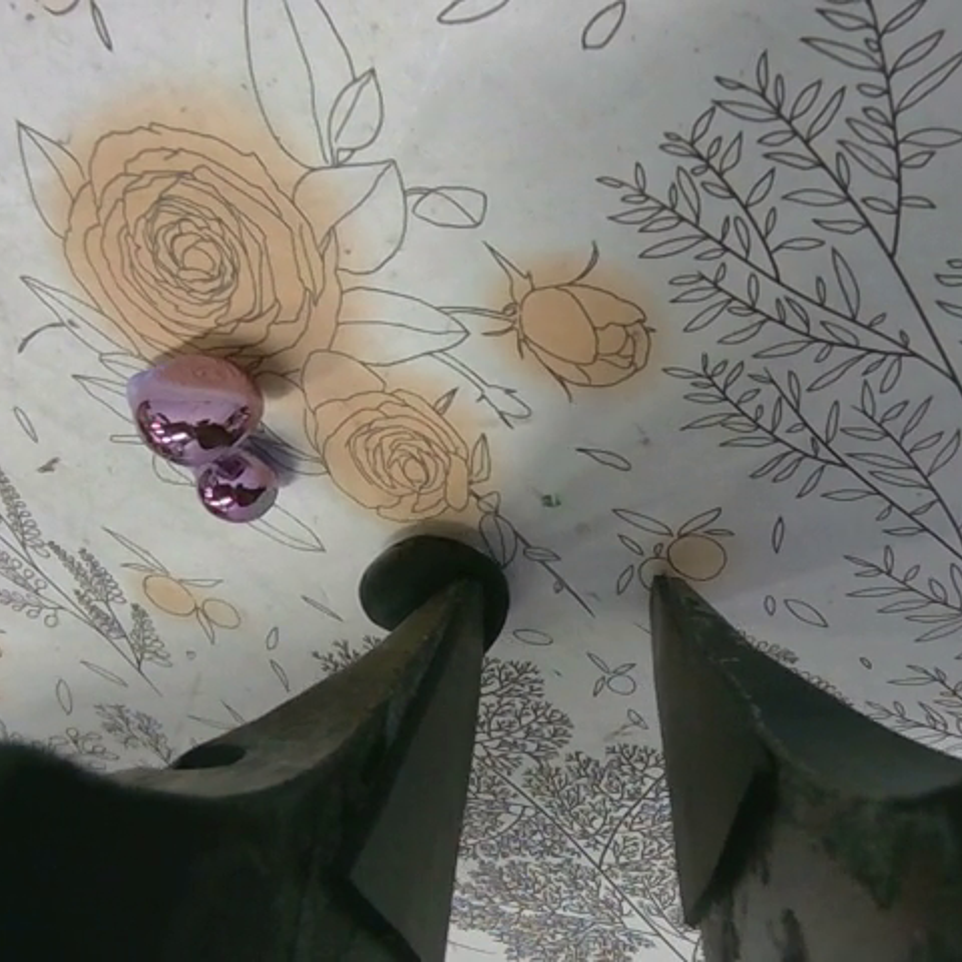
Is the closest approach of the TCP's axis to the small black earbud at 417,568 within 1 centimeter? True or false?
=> False
